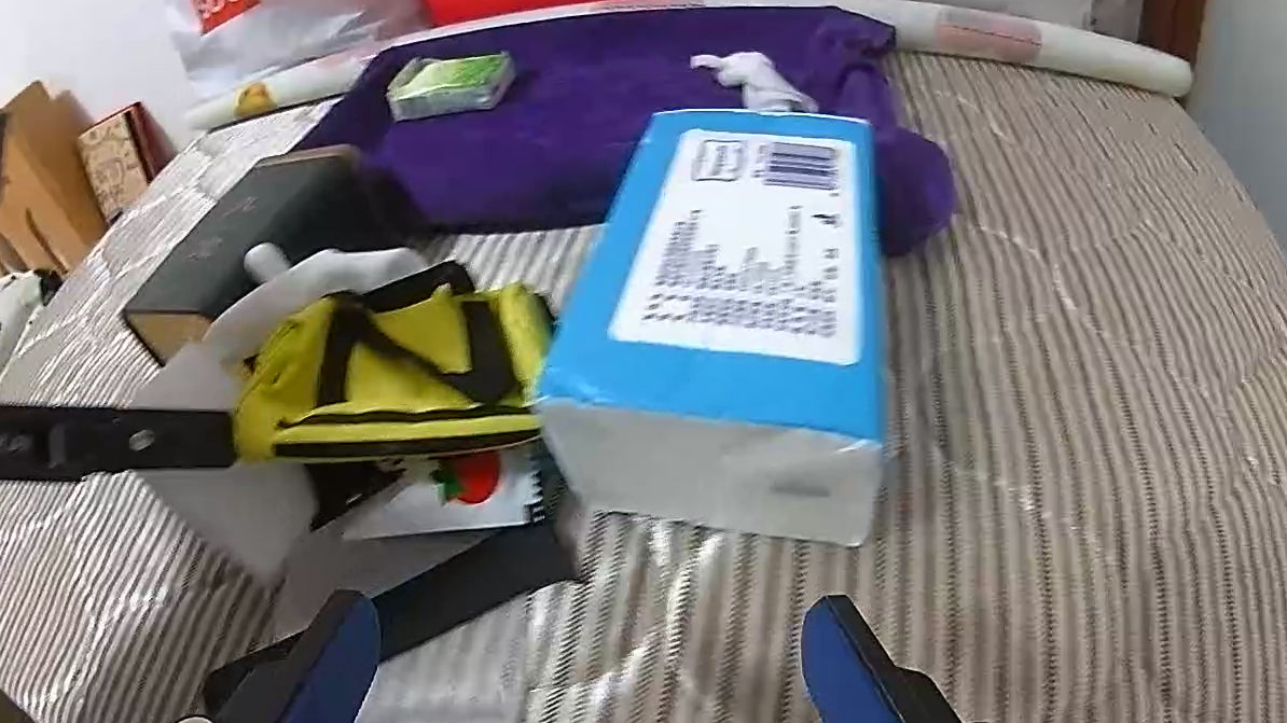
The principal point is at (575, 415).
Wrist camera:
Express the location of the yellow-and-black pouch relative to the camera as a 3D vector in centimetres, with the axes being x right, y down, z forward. (-5.3, -1.9, 20.5)
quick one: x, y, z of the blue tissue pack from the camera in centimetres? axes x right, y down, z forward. (2.9, -1.2, 15.5)
